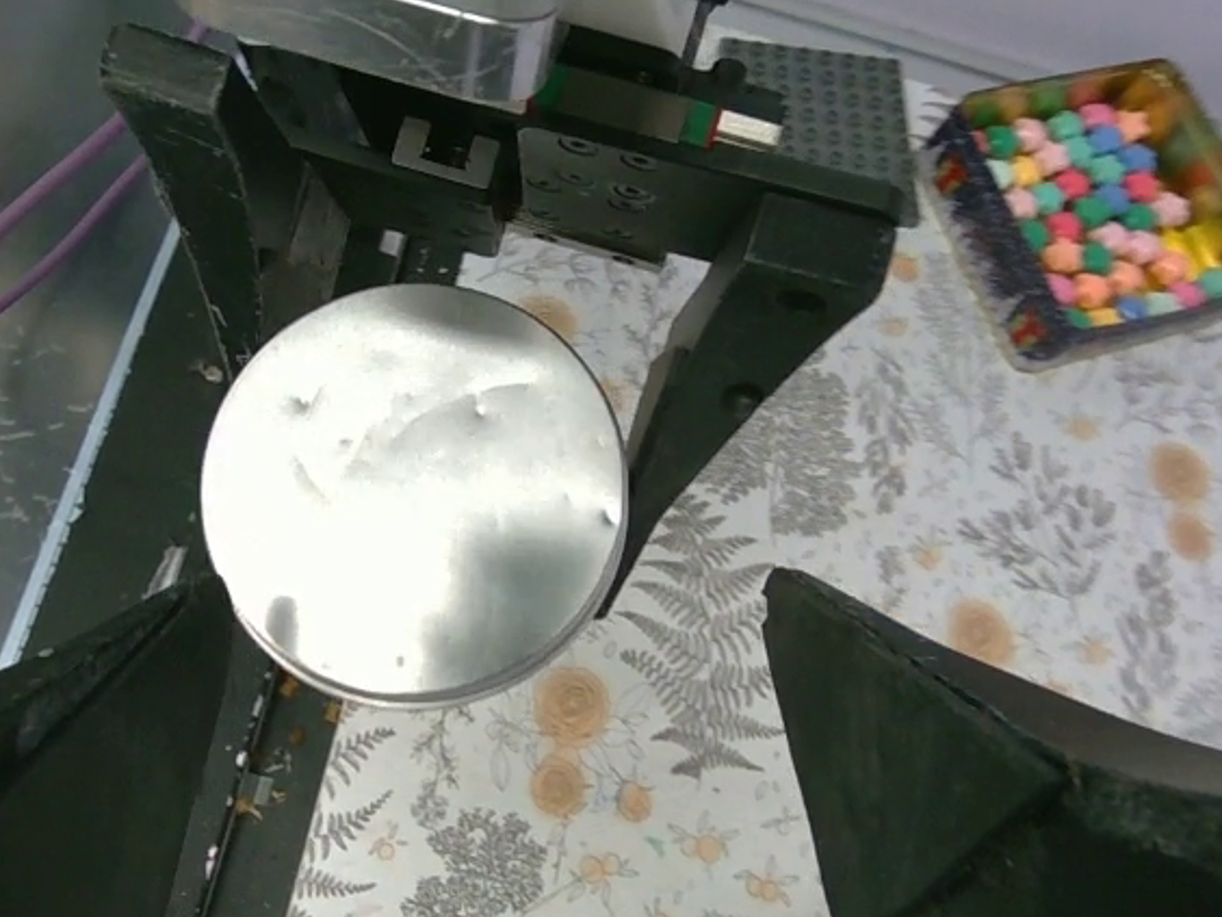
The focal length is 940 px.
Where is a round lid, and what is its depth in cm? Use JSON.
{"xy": [412, 497], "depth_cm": 17.9}
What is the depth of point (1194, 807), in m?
0.057
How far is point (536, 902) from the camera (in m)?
0.455
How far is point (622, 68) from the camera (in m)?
0.143
